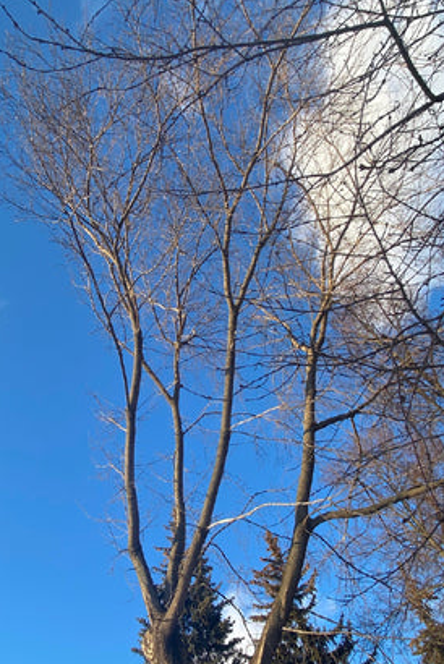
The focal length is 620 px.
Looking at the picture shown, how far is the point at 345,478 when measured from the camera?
3.96 meters

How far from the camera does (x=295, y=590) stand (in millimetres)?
4743

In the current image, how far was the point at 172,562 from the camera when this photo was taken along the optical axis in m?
5.47

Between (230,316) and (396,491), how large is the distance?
7.14 feet

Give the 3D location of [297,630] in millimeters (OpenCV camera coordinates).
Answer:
(562, 2246, 4630)

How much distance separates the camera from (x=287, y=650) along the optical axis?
5196 mm

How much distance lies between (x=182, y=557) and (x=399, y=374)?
3.42 metres

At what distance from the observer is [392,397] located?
3414 mm

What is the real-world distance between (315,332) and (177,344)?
1929 millimetres

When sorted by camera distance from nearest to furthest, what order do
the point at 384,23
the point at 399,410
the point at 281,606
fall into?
1. the point at 384,23
2. the point at 399,410
3. the point at 281,606

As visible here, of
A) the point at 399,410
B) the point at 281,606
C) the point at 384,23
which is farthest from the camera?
the point at 281,606

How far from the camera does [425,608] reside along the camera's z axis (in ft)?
15.6

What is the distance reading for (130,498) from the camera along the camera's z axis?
18.6 feet

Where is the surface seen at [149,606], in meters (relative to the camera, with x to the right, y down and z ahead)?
(-0.62, 2.37, 5.23)

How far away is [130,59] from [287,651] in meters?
4.71

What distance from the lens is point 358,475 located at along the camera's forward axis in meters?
3.71

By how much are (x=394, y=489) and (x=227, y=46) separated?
307 centimetres

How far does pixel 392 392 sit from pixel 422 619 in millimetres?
2811

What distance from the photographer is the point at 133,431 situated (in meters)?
5.96

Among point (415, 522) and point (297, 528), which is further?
point (297, 528)

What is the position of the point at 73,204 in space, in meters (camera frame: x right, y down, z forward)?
(-1.52, -1.29, 6.31)

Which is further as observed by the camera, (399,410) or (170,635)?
(170,635)
